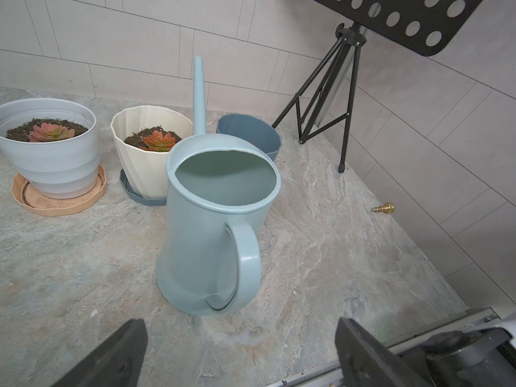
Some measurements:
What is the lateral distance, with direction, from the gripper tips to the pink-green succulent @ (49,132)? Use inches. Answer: Looks like 11.5 inches to the left.
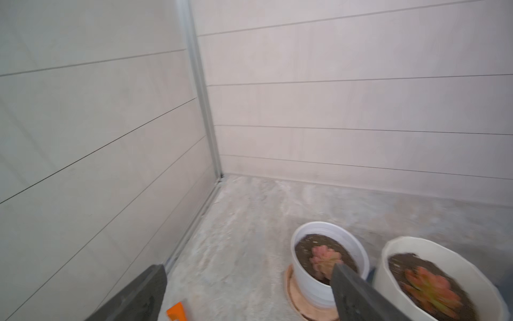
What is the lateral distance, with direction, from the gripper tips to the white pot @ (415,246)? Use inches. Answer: Looks like 12.2 inches to the right.
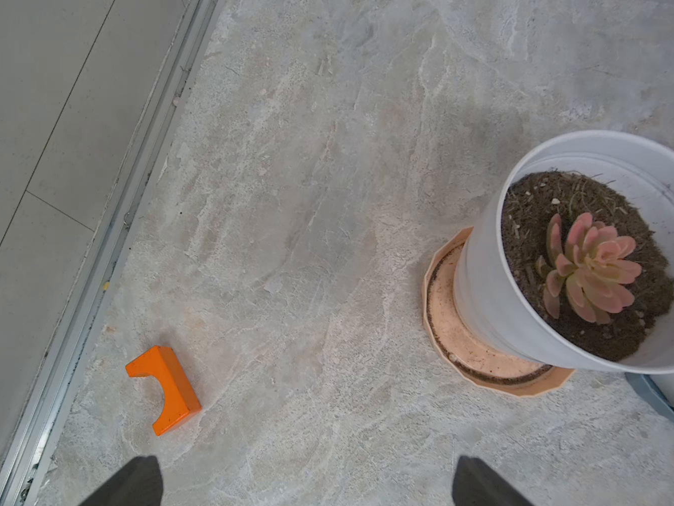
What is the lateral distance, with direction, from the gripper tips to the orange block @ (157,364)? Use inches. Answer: Looks like 4.7 inches to the left.
